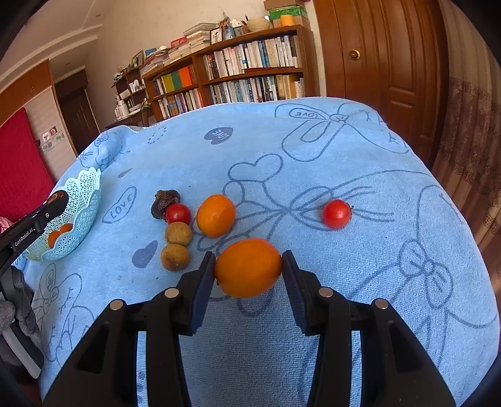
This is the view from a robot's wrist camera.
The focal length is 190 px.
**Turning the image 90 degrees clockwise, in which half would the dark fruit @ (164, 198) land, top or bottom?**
Top

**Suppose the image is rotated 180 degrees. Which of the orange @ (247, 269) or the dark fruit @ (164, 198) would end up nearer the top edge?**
The orange

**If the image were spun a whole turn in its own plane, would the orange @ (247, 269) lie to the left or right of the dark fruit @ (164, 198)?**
Right

